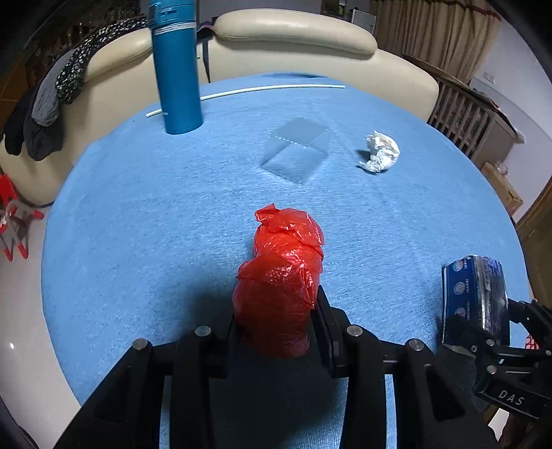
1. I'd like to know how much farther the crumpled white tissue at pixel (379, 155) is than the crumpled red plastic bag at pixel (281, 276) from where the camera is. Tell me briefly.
Just about 5.0 inches.
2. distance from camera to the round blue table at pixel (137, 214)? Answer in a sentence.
I'd estimate 6.9 inches.
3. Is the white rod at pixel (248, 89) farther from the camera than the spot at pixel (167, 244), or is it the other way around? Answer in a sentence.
The white rod at pixel (248, 89) is deeper.
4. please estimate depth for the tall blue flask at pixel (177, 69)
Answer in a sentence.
The camera is 7.5 inches from the tall blue flask at pixel (177, 69).
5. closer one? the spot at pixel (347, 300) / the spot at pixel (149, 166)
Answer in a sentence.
The spot at pixel (347, 300) is closest.
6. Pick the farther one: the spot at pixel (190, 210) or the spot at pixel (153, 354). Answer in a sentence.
The spot at pixel (190, 210), it's more distant.
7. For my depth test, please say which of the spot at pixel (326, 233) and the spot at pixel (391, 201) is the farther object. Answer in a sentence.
The spot at pixel (391, 201), it's more distant.
